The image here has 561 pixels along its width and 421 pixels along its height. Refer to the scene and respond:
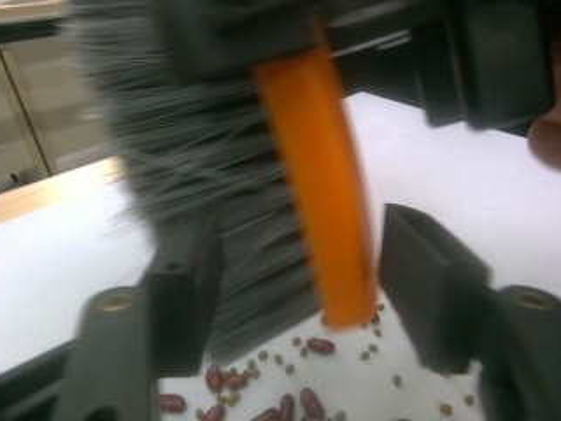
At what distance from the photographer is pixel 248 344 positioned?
0.132m

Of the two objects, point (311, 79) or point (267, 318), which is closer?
point (311, 79)

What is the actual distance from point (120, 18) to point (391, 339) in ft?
0.697

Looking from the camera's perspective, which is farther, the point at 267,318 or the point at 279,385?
the point at 279,385

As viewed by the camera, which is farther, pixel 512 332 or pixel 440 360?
pixel 440 360

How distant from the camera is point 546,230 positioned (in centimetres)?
31.1

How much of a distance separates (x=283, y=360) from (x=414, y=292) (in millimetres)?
134

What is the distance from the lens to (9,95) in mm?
1153

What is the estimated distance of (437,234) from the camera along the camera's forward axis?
0.335 ft

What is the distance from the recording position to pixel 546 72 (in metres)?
0.062

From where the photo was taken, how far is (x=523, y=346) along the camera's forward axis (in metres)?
0.071

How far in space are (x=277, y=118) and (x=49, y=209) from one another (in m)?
0.337

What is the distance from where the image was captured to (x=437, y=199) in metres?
0.349

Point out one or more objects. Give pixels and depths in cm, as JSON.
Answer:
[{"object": "bristles", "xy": [193, 158], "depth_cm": 11.2}]

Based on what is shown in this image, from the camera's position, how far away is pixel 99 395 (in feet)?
0.193

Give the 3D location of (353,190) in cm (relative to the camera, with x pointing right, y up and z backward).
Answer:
(1.7, 0.5, -8.8)

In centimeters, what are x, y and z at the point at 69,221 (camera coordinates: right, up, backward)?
(-18.5, -1.0, -32.4)

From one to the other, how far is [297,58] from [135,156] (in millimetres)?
59
